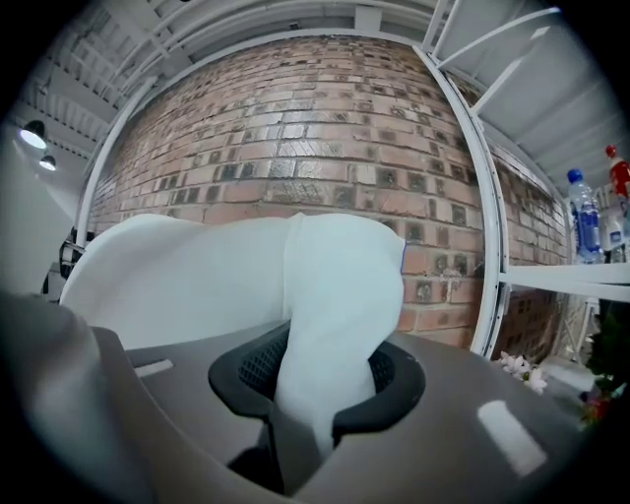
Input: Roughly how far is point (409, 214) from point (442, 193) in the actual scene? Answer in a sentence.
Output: In the real scene, point (409, 214) and point (442, 193) are separated by 11.4 cm, point to point.
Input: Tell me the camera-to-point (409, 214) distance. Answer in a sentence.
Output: From the lens, point (409, 214) is about 27.9 cm away.
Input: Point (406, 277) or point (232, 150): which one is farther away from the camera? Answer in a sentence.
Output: Seen from the camera, of point (406, 277) and point (232, 150) the further one is point (232, 150).
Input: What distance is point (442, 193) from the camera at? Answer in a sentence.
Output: The depth of point (442, 193) is 27.5 cm.
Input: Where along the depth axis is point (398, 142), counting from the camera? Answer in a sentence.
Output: From where the picture was taken, point (398, 142) is about 29.5 cm away.
